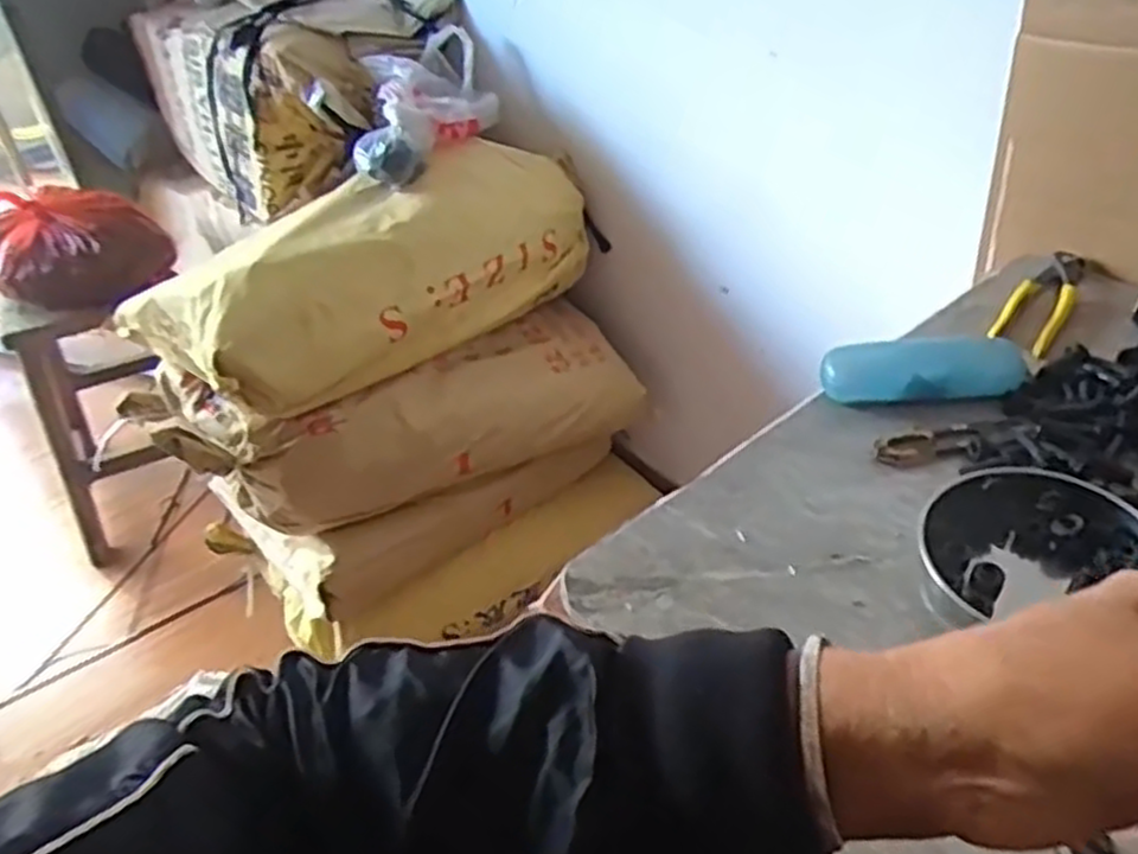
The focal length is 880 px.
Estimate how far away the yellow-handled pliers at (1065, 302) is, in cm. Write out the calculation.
Edge pixels: (1085, 262), (1030, 352)
Real size across the line of sight ≈ 9.2 cm
Size in the image = sqrt((1085 - 1030)^2 + (352 - 262)^2) = 105 px
Distance = focal length * real size / size in the image = 880 * 9.2 / 105 = 77.1 cm
